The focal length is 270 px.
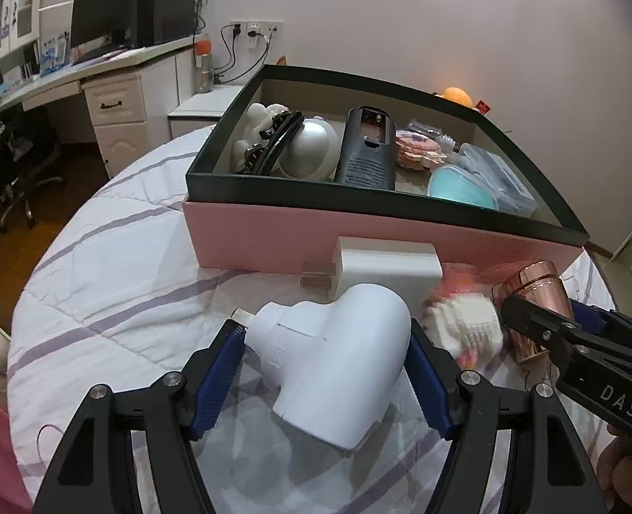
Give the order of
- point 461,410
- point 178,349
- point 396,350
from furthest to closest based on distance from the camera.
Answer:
point 178,349
point 396,350
point 461,410

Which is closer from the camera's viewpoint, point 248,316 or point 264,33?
point 248,316

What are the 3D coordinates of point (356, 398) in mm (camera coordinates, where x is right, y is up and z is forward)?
(11, -40, 70)

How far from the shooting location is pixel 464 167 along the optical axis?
230mm

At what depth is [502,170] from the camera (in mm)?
215

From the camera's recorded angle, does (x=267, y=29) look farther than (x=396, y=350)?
Yes

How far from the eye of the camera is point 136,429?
0.186 ft

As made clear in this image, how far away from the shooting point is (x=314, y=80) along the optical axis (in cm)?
26.2

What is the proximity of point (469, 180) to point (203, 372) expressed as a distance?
19.5cm

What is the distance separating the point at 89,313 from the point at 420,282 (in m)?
0.17

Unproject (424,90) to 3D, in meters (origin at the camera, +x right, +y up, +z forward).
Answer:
(0.517, 0.795, 1.064)

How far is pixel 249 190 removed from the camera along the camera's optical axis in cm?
10.7

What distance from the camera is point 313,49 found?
0.97 meters

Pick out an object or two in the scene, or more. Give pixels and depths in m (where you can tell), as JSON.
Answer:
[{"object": "jar", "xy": [538, 296], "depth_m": 0.117}, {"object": "monitor", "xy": [101, 20]}, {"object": "dark-rimmed box", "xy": [369, 207], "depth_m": 0.115}, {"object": "white charger block", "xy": [387, 262], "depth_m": 0.116}]

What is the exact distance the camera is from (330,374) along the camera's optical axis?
0.238 ft

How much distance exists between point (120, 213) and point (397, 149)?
0.22 meters

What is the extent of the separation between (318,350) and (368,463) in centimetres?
6.3

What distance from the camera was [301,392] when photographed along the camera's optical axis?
0.07 m
